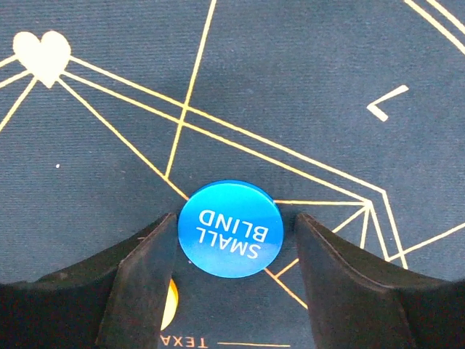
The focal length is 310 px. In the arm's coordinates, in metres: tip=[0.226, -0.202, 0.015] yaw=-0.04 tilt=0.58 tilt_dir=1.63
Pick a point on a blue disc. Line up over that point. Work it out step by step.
Blue disc: at (231, 225)
Going straight down, the gripper lands at: (238, 217)
Gap right in the image ≈ -0.002 m
Gap up in the image ≈ 0.000 m
Image right, in the arm's axes = (cos(yaw), sin(yaw)) = (cos(-0.04), sin(-0.04)) = (0.999, -0.040)
Image up, in the arm's axes = (-sin(yaw), cos(yaw)) = (0.040, 0.999)
Move = gap right × image right + gap up × image up = -0.002 × (0.999, -0.040) + 0.000 × (0.040, 0.999) = (-0.002, 0.000) m
Target = tip + move = (0.226, -0.202) + (-0.002, 0.000) = (0.224, -0.202) m
Length of the move = √((-0.002)² + 0.000²) = 0.002 m
Lined up already (within 0.02 m)? 0.002 < 0.02, so yes
